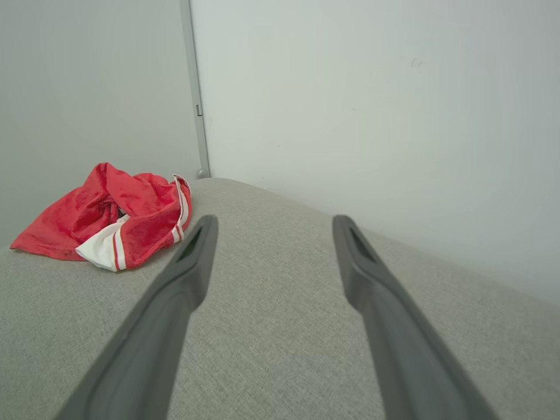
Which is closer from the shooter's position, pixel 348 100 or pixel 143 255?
pixel 143 255

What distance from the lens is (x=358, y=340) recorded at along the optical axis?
270 mm

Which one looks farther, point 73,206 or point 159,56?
point 159,56

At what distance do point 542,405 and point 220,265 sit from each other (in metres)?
0.331

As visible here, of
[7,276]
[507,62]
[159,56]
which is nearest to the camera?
[7,276]

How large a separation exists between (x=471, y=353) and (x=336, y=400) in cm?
13.8

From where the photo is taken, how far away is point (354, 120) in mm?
599

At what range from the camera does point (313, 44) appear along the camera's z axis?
0.605 m

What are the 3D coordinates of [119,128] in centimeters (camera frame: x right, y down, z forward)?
(-44.8, -23.0, 77.4)

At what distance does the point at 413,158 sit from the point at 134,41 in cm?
75.0

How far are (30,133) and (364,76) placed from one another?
75.9cm

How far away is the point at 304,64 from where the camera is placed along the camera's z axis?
2.087ft

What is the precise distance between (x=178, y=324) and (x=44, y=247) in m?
0.447

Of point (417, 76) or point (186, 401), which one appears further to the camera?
point (417, 76)

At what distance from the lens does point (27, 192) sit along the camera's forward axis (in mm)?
663

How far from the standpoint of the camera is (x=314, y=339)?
0.270 metres

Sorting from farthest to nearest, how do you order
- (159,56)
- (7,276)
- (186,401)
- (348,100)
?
(159,56) > (348,100) > (7,276) > (186,401)

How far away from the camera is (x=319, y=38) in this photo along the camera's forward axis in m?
0.591

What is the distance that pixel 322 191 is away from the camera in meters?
0.716

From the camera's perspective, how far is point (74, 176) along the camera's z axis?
0.730 meters

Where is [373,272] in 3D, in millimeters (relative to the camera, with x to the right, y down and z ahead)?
(26, 17, 80)

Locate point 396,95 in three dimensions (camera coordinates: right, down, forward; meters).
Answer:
(0.216, -0.213, 0.529)

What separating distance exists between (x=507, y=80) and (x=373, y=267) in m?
0.504
